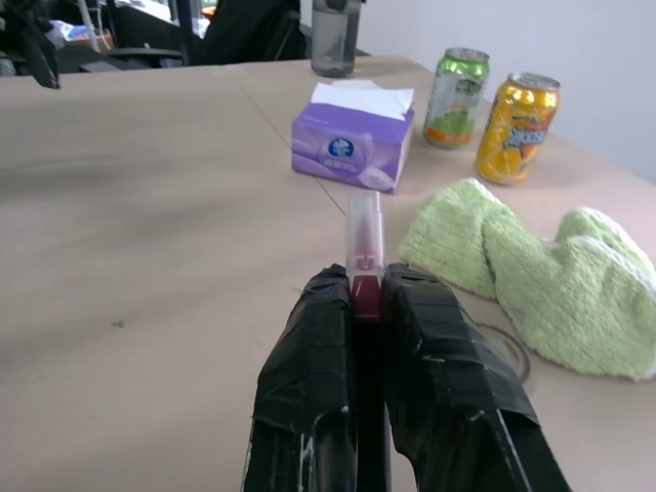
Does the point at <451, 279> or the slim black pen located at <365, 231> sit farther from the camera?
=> The point at <451, 279>.
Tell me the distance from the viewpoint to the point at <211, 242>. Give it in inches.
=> About 13.9 inches.
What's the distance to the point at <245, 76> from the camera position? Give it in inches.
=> About 28.0 inches.
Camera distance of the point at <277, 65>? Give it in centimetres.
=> About 77.9 centimetres.
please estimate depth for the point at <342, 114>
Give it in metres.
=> About 0.424 metres.
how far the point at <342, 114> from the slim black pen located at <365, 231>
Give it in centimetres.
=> About 35.7 centimetres.
